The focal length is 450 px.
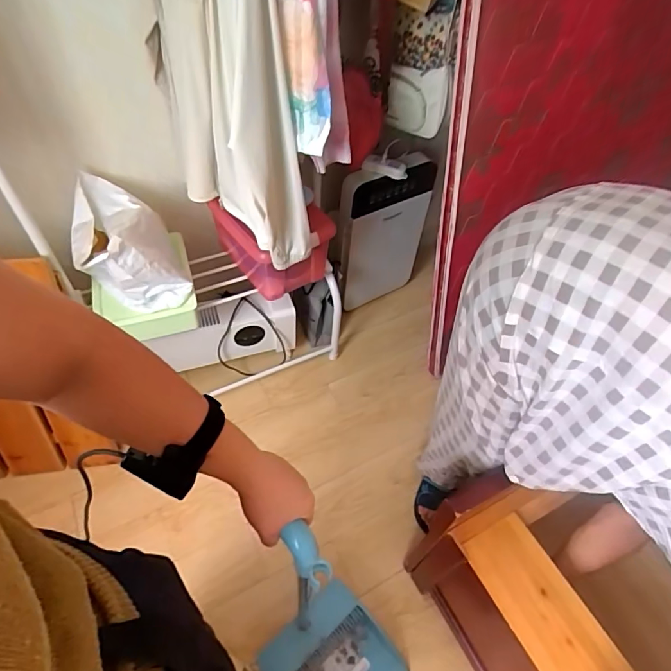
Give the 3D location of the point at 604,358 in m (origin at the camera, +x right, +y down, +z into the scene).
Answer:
(0.357, 0.031, 0.597)

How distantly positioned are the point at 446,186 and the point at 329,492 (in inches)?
34.87

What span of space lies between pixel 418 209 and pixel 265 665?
4.404ft

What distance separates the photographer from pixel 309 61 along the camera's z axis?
0.709m

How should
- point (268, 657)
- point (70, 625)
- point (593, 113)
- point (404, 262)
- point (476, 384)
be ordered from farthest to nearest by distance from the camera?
point (404, 262)
point (593, 113)
point (268, 657)
point (476, 384)
point (70, 625)

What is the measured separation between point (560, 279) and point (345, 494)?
3.005 feet

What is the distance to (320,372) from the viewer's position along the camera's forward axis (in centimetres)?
152.6

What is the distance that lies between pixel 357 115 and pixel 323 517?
1045 millimetres

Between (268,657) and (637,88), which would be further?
(637,88)

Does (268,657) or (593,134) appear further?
(593,134)

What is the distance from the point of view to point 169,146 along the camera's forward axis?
3.626 feet

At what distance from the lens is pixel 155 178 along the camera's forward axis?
1147 mm

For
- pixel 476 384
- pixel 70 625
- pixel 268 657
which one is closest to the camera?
pixel 70 625

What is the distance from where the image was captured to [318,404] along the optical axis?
4.798 ft

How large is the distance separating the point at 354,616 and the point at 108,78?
1343 millimetres

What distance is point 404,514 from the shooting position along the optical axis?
4.120ft

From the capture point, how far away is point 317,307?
1.500 meters

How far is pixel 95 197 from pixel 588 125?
1314 mm

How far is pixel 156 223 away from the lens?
114.0 cm

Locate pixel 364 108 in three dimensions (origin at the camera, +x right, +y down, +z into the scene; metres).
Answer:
(0.068, -0.536, 1.058)

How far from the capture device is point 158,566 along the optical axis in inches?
19.69

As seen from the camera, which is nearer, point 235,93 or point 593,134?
point 235,93

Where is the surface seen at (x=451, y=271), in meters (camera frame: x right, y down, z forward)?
(0.336, -0.184, 1.298)
